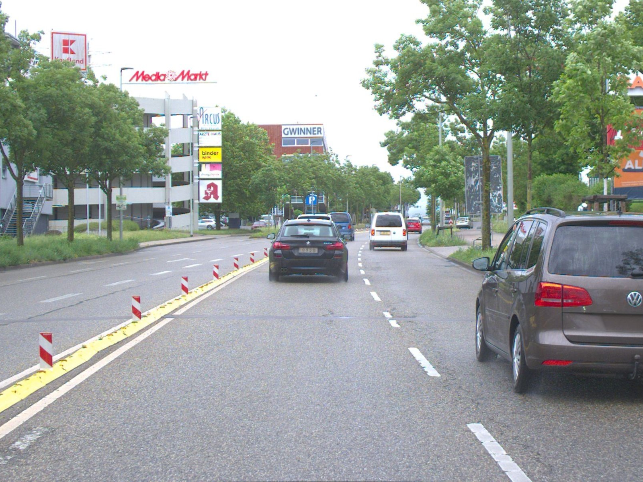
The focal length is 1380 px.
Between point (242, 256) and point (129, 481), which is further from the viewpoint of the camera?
point (242, 256)

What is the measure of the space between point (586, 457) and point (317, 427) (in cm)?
218

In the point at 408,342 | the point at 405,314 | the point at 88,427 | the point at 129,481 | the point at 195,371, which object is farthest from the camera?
the point at 405,314

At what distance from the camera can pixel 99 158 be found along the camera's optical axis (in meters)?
65.0

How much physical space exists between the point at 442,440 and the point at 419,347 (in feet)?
21.0

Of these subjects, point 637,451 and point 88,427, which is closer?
point 637,451

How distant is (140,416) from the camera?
10427 mm

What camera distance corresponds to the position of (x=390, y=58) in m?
45.0

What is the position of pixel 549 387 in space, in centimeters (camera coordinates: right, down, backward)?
(185, 117, -1116)

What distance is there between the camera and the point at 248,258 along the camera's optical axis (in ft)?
120

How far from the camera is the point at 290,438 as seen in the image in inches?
364

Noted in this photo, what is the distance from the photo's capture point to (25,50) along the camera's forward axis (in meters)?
56.6

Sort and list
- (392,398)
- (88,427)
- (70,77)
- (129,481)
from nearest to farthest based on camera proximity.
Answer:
(129,481) < (88,427) < (392,398) < (70,77)

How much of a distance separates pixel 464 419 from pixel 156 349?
5.82m

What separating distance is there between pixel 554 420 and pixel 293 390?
2472 mm

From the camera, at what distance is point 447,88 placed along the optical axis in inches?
1756

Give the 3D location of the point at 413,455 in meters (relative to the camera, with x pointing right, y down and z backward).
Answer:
(0.59, 1.36, -8.78)

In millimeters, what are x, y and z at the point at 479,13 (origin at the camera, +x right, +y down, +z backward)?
(5009, -7171, -43677)

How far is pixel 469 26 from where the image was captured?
43.4 metres

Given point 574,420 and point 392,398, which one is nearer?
point 574,420

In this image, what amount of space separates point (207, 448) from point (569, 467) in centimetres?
230

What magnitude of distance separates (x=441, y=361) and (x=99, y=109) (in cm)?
4322

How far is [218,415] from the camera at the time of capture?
34.1ft
